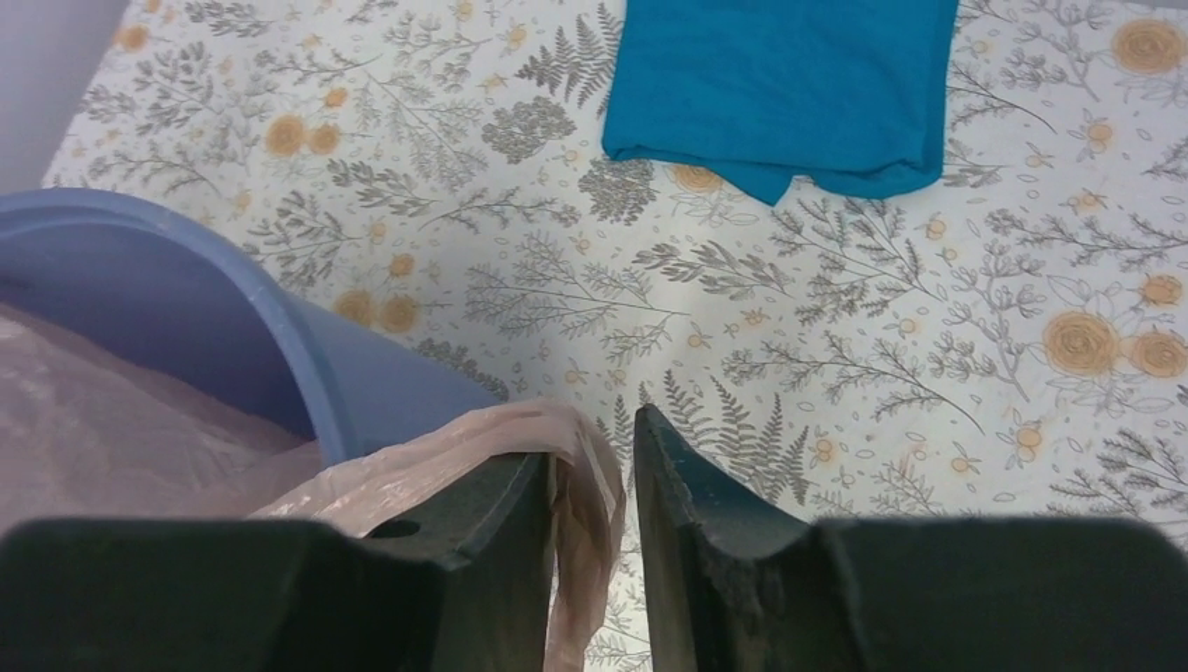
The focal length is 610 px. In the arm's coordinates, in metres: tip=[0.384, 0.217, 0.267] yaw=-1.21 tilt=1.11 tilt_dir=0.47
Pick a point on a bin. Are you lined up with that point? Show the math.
Bin: pixel (182, 301)
Spot straight below the gripper: (687, 455)
Error right in the picture ~ -0.169 m
Error up in the picture ~ 0.052 m
Picture right, in the arm's axes = (cos(yaw), sin(yaw)) = (cos(-1.21), sin(-1.21)) = (0.353, -0.936)
Picture up, in the arm's axes = (-sin(yaw), cos(yaw)) = (0.936, 0.353)
Move = error right * picture right + error up * picture up = -0.169 * (0.353, -0.936) + 0.052 * (0.936, 0.353) = (-0.011, 0.177) m
Goal = tip + move = (0.384, 0.217) + (-0.011, 0.177) = (0.373, 0.394) m
Length of the move = sqrt((-0.011)**2 + 0.177**2) = 0.177 m
Lined up (within 0.02 m)? 0.177 >= 0.02, so no
